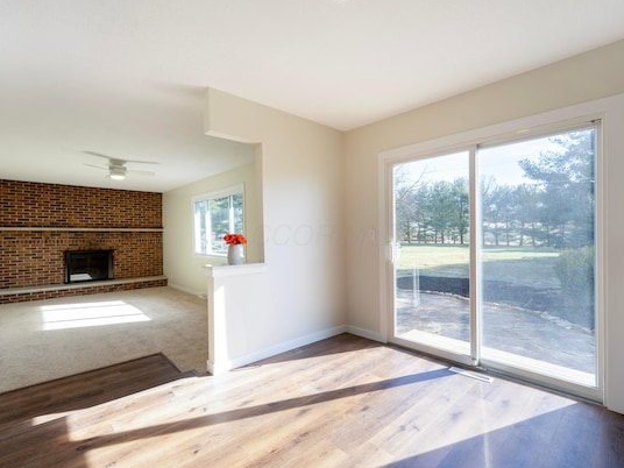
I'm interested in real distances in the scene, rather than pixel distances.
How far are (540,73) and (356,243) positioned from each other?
229 centimetres

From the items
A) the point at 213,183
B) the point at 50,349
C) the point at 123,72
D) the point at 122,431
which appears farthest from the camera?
the point at 213,183

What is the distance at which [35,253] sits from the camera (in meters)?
6.94

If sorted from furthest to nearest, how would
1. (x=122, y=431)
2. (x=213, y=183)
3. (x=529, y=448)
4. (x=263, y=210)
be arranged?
(x=213, y=183) > (x=263, y=210) > (x=122, y=431) > (x=529, y=448)

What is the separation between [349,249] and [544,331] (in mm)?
2057

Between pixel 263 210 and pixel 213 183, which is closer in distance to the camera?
pixel 263 210

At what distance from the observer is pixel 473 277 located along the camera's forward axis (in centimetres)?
272

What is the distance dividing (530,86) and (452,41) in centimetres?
87

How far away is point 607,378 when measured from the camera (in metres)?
2.02

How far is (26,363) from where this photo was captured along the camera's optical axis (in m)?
3.33

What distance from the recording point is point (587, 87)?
2.09 meters

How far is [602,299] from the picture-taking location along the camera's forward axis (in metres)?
2.06

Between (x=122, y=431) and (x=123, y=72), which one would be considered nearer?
(x=122, y=431)

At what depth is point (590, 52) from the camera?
2066 millimetres

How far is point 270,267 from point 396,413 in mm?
1717

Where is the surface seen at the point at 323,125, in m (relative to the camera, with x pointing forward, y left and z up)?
(3.59, -0.14, 1.26)

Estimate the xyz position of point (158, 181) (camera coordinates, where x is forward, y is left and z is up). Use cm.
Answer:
(681, 327, 114)

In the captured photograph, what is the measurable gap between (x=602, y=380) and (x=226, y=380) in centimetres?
282

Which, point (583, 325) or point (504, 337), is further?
point (504, 337)

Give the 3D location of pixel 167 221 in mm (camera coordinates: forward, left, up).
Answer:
(8226, 3746, 316)

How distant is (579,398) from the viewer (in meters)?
2.14

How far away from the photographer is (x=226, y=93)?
279cm

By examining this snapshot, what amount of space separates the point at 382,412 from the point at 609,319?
1.66m
